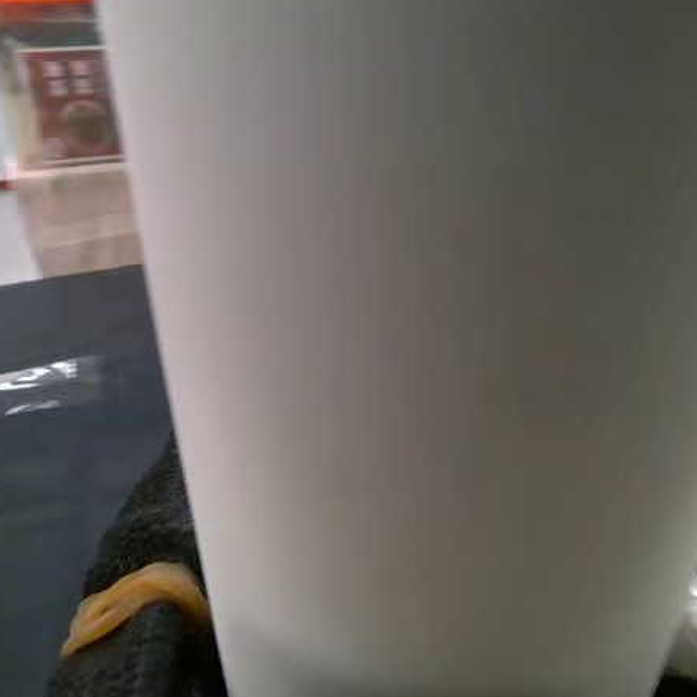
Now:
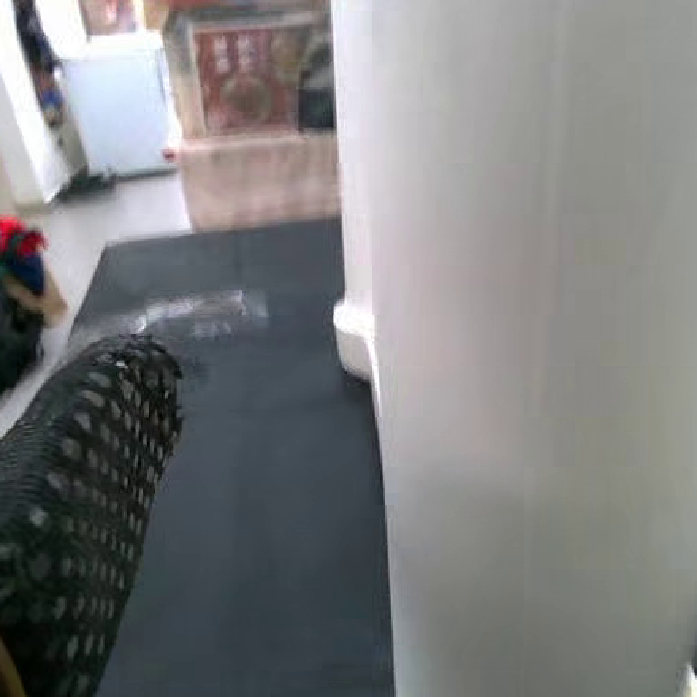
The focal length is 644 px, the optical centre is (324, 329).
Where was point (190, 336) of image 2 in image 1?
[13, 411]
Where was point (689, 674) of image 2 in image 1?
out of view
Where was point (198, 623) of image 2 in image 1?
out of view
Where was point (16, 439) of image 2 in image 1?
on the gripper
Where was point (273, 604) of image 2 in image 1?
out of view
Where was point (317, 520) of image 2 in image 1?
hidden
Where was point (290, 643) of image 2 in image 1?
out of view
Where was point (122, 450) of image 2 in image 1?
on the gripper
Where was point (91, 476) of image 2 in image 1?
on the gripper
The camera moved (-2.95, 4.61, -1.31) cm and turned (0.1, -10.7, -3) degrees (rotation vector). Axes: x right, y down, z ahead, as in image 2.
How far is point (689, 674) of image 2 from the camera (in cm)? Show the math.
Match in image 1: out of view, so can't triangulate
Estimated depth ≈ 6.7 cm
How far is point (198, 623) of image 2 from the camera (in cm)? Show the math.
Match in image 1: out of view, so can't triangulate
Estimated depth ≈ 25.4 cm
